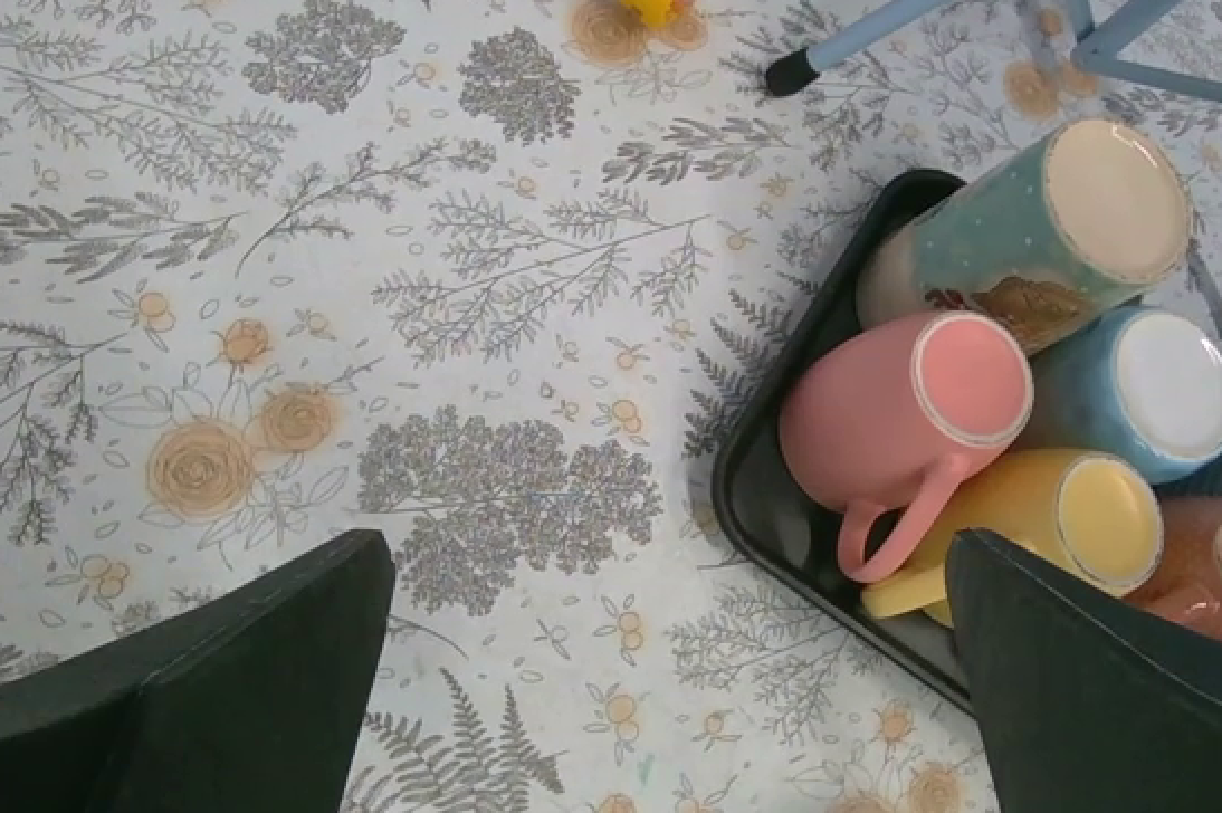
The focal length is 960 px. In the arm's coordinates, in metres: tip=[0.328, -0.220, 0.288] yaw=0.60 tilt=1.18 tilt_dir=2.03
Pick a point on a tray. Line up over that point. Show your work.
Tray: at (742, 501)
Where the gripper would land: (466, 634)
Error right in the picture: about 0.123 m
Error up in the picture: about 0.064 m
Picture right, in the arm's axes = (cos(yaw), sin(yaw)) = (cos(0.60), sin(0.60)) = (0.825, 0.565)
Picture up, in the arm's axes = (-sin(yaw), cos(yaw)) = (-0.565, 0.825)
Move = error right * picture right + error up * picture up = 0.123 * (0.825, 0.565) + 0.064 * (-0.565, 0.825) = (0.065, 0.122) m
Goal = tip + move = (0.328, -0.220) + (0.065, 0.122) = (0.393, -0.098) m
Length of the move = sqrt(0.065^2 + 0.122^2) = 0.138 m
Already lined up (within 0.02 m)? 0.138 >= 0.02, so no
